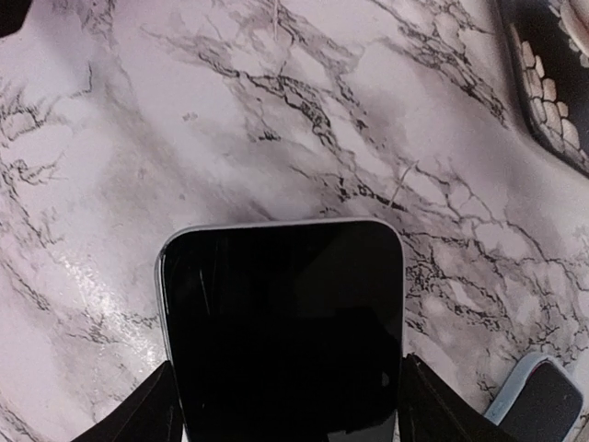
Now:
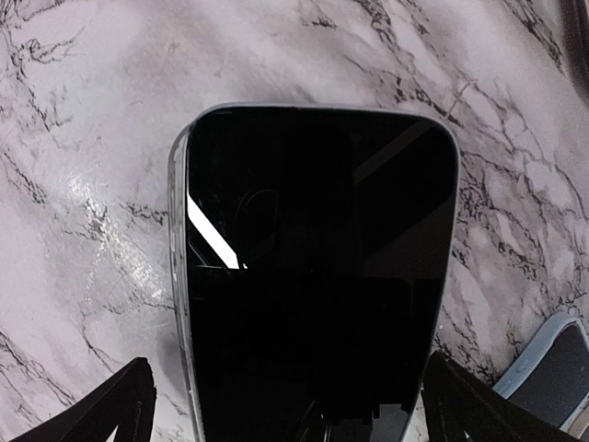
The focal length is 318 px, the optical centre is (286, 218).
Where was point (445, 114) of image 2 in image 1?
[388, 203]
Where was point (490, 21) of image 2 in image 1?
[427, 98]
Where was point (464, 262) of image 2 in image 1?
[422, 330]
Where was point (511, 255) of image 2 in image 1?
[469, 314]
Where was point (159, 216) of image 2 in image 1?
[148, 322]
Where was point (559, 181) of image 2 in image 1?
[512, 235]
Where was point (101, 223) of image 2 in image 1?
[100, 328]
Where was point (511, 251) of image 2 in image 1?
[468, 311]
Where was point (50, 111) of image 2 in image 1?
[43, 230]
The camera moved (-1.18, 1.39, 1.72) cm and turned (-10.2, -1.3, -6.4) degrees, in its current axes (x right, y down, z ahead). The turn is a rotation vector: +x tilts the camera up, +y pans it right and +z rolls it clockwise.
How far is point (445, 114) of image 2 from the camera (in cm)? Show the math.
Match in image 1: (388, 203)
Lens distortion: too large to triangulate
Estimated depth: about 9.6 cm
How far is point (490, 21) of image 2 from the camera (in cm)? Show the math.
Match in image 1: (427, 98)
Lens distortion: too large to triangulate
Estimated depth: about 9.2 cm
